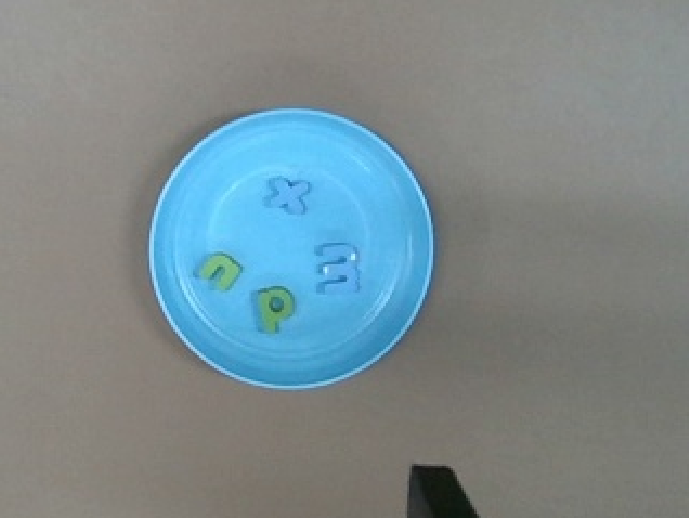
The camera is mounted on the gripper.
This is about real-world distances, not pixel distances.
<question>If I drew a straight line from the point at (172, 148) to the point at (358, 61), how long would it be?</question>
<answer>roughly 6 inches</answer>
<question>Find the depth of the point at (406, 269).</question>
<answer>roughly 25 inches</answer>
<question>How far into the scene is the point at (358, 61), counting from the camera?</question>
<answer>roughly 24 inches</answer>
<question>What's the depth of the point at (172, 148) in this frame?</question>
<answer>roughly 23 inches</answer>
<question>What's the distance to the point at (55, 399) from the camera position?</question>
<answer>roughly 24 inches</answer>
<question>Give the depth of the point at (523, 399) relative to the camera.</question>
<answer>roughly 27 inches</answer>
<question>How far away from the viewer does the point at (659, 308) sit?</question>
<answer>roughly 27 inches</answer>
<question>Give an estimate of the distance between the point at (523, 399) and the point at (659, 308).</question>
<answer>roughly 5 inches</answer>
